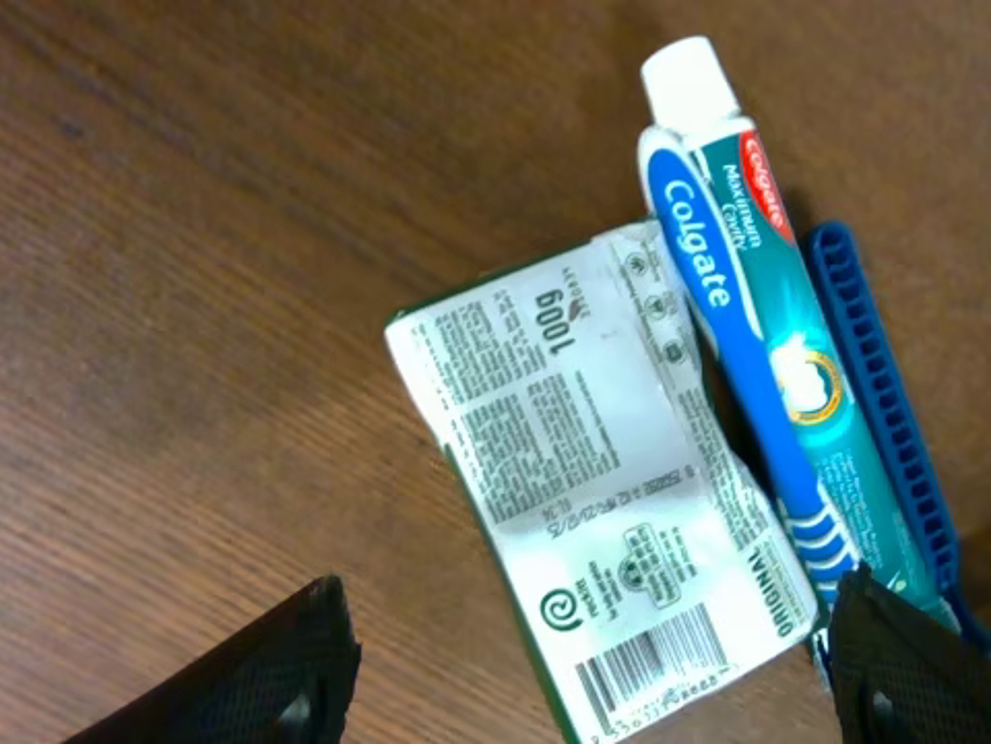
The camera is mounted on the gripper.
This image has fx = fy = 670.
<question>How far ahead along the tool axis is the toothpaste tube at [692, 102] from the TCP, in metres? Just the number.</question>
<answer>0.081</answer>
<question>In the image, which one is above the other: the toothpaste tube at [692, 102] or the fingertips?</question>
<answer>the toothpaste tube at [692, 102]</answer>
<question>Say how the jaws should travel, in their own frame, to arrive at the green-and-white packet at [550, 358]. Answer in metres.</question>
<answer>left: 0.008, up: 0.022, forward: 0.038</answer>
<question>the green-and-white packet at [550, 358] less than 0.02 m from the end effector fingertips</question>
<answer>no</answer>
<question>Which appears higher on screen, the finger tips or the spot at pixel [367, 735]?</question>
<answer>the finger tips</answer>
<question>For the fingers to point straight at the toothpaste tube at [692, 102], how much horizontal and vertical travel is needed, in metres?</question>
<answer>right: 0.021, up: 0.062</answer>
